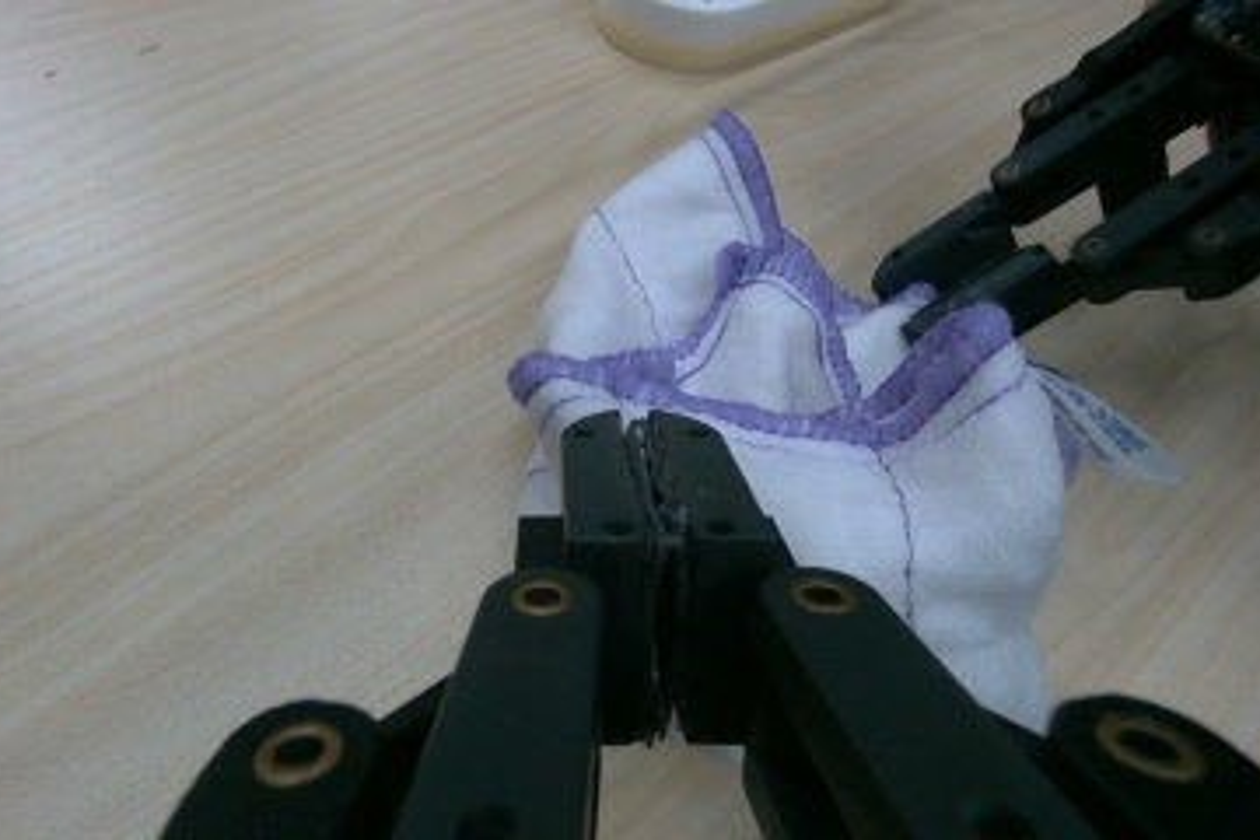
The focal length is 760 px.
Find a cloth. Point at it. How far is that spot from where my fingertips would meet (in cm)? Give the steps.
Where the fingertips would meet: pixel (638, 470), depth: about 11.4 cm
Cloth: pixel (890, 435), depth: about 17.1 cm
Ahead = object depth - fingertip depth = 17.1 - 11.4 = 5.7 cm
Right of the fingertips: about 6.2 cm
Down from the fingertips: about -0.4 cm
Straight-line distance = sqrt(ahead^2 + right^2 + down^2) = sqrt(5.7^2 + 6.2^2 + (-0.4)^2) = 8.4 cm
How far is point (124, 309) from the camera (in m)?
0.201
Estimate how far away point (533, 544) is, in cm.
9.1
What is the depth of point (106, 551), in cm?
16.5
